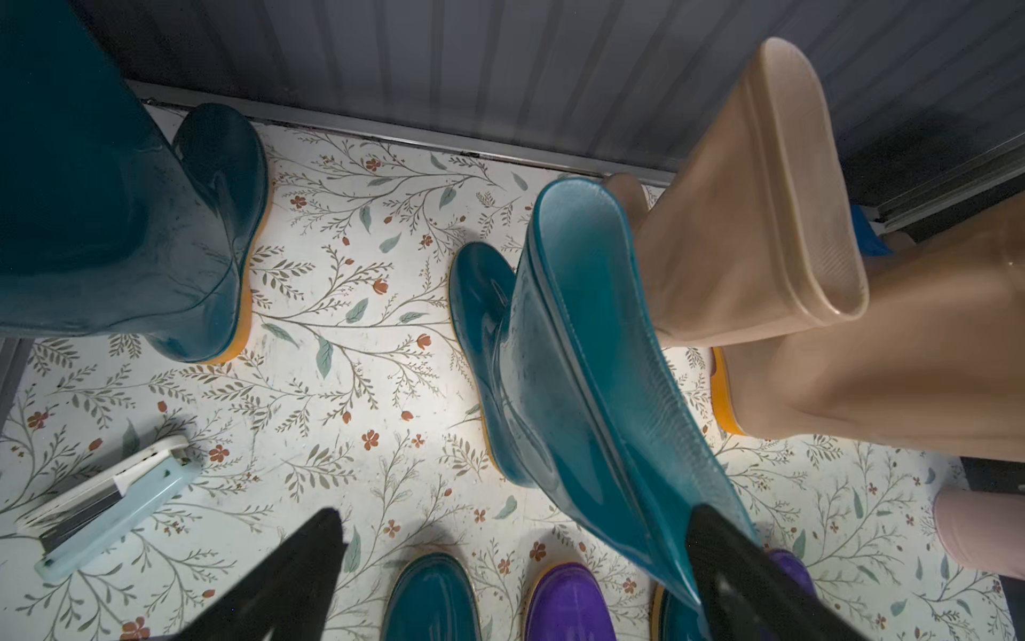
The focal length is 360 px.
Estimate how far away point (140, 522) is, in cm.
29.2
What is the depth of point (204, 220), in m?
0.267
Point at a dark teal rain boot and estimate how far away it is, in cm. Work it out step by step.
Pixel: (432, 606)
Edges: (389, 596), (473, 596)
Size in pixels = 473 - 389 = 84 px
Actual size: about 6.9 cm
Distance from the camera = focal length * actual size / size in pixels = 360 * 6.9 / 84 = 29.6 cm
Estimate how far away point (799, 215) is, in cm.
18.6
